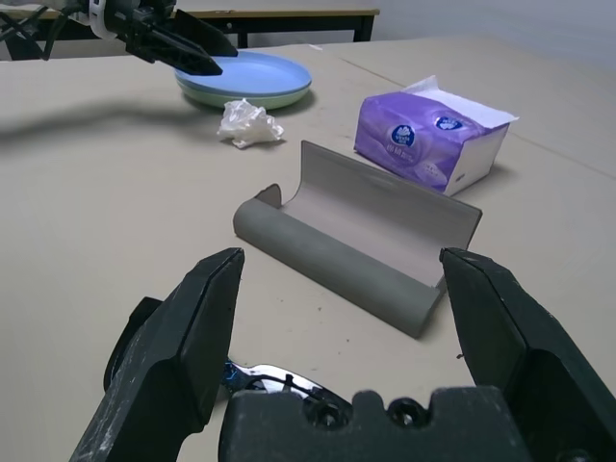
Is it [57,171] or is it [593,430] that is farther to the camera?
[57,171]

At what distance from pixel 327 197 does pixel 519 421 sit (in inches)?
10.00

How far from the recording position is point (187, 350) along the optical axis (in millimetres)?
79

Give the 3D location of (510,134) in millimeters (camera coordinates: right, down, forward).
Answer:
(284, -133, 520)

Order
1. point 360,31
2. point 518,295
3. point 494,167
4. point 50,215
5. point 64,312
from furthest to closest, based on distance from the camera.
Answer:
1. point 360,31
2. point 494,167
3. point 50,215
4. point 64,312
5. point 518,295

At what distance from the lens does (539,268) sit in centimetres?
29.5

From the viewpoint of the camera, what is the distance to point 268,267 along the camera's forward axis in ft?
0.883

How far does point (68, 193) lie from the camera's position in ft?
1.028

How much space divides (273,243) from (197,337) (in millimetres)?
189

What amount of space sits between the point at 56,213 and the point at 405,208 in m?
0.269

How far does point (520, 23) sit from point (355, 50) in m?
0.701

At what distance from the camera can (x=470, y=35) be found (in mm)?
1191

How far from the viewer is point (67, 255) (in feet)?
0.843

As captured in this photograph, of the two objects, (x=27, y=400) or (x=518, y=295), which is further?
(x=27, y=400)

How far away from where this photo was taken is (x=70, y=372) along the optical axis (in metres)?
0.192

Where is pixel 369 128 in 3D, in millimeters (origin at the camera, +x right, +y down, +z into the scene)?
(67, -106, 392)

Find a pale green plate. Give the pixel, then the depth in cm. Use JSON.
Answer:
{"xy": [205, 95], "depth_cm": 47.4}

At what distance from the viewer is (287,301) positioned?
0.245 meters
